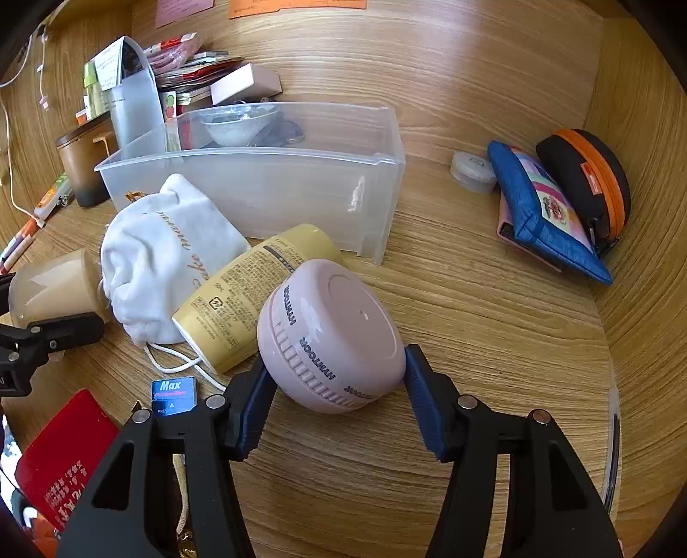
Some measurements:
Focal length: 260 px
Q1. Tell me the distance from the camera to the spot at pixel (466,101). Give it in cm. Tell me briefly.
A1. Maybe 25 cm.

Q2. Estimate, in the real 3D scene, the distance from the spot at pixel (466,101) to the spot at pixel (143,386). Give it in cm. Tell me briefly.
A2. Roughly 42 cm in a straight line.

Q3. Is the spot at pixel (293,311) further away from the camera than the spot at pixel (143,386)? (yes/no)
A3. No.

Q4. what is distance of the spot at pixel (285,65) to the camera
Give it in cm. Tell me briefly.
A4. 27 cm or so.

Q5. What is the distance between the camera and the spot at pixel (157,135), in cm? Tell me briefly.
A5. 21 cm or so.

Q6. which of the spot at pixel (437,89) and the spot at pixel (240,280) does the camera see from farther away
Tell me briefly.
A6. The spot at pixel (437,89).

